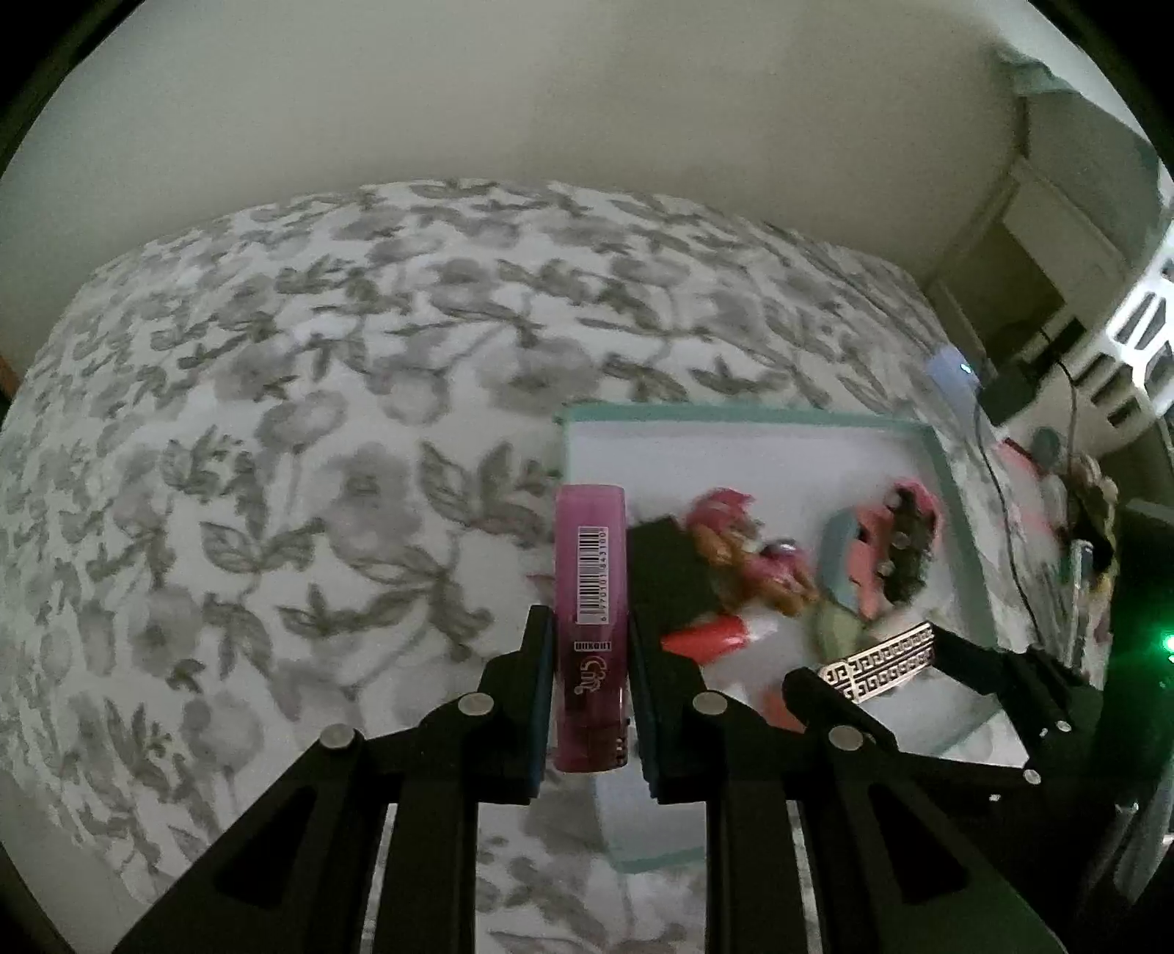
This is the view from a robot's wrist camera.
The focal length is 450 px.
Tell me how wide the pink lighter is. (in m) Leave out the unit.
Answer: 0.018
